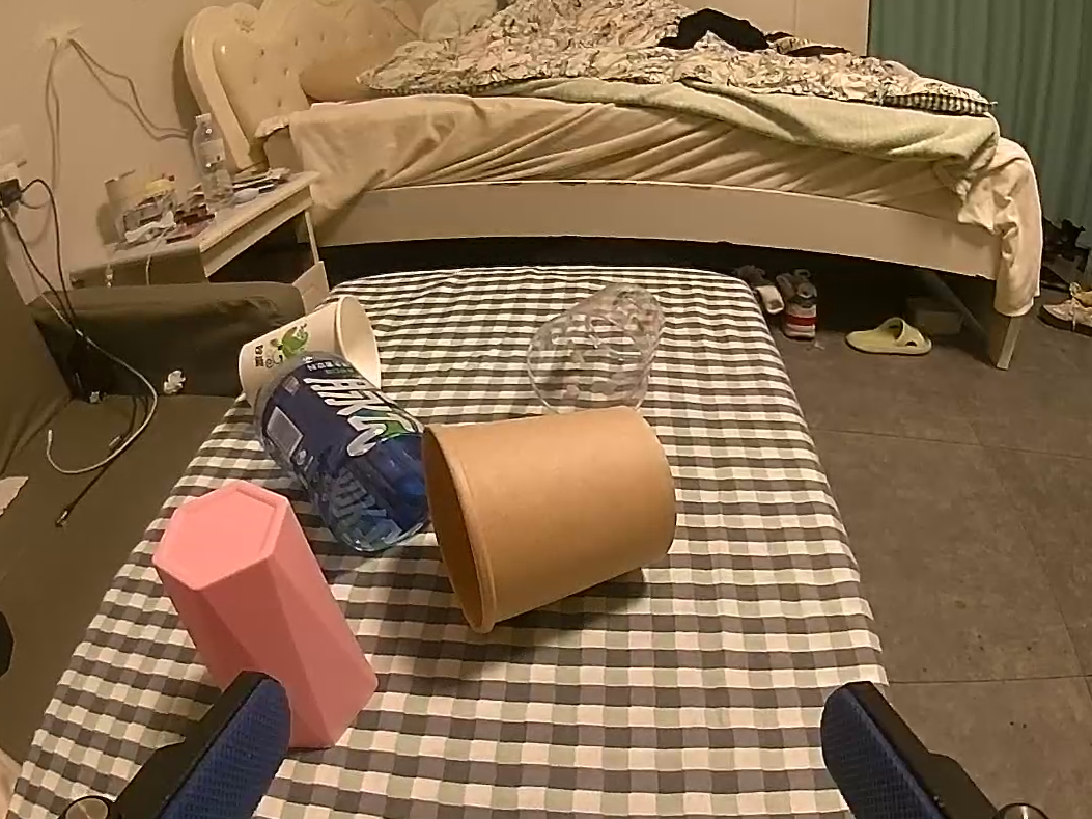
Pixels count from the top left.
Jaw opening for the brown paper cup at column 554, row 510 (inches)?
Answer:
Roughly 2.9 inches.
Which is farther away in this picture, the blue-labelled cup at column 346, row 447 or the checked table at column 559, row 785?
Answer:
The blue-labelled cup is more distant.
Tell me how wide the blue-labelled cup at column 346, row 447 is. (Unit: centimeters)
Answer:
Around 6.2 centimeters, I'd say.
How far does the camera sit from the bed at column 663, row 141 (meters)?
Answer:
The bed at column 663, row 141 sits about 1.246 meters away.
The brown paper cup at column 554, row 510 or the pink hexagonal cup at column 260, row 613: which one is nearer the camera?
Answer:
Looks like the pink hexagonal cup.
